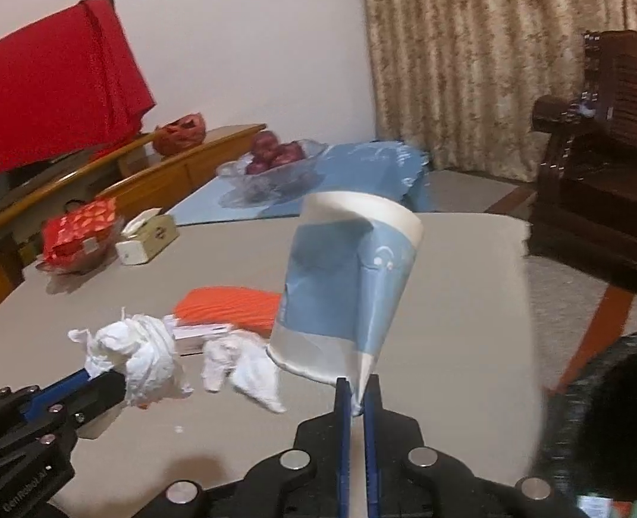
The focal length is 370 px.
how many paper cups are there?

there is one paper cup.

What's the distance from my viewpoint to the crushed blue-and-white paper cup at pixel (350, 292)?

12.8 centimeters

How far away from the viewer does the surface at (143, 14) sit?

139.5 centimeters

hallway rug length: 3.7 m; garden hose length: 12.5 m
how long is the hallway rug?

the hallway rug is 3.7 m long.

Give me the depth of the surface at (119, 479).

27.3 centimeters

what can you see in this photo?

a table with crumpled tissues, a tissue box, a paper cup held in a gripper, a bowl of fruit, a curtain and a dark wooden chair.

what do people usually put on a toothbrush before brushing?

toothpaste

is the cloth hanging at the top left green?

no, it's red

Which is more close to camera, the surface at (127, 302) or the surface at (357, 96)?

the surface at (127, 302)

